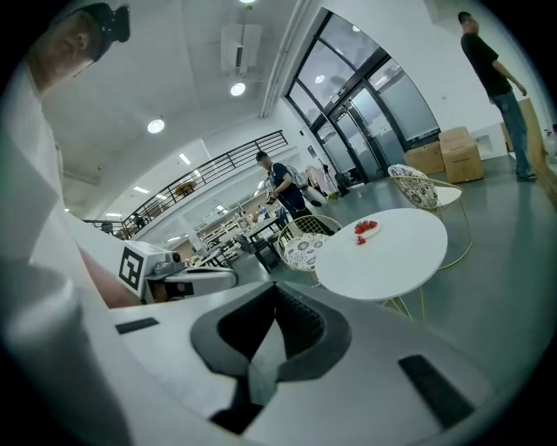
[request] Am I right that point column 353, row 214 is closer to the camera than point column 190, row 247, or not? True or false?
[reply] True
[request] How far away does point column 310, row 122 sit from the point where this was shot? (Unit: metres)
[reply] 4.11 m
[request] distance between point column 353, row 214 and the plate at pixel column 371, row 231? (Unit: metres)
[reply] 2.49 m
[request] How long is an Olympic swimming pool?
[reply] 50 metres
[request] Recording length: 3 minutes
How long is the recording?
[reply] 3 minutes
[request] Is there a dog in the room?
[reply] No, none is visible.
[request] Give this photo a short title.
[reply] Gripper in a bright workspace
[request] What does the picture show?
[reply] A fisheye view past a dark gripper shows a large white room with a round table holding red items, patterned chairs, cardboard boxes and several people.
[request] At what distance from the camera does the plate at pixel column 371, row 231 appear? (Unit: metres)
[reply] 0.47 m
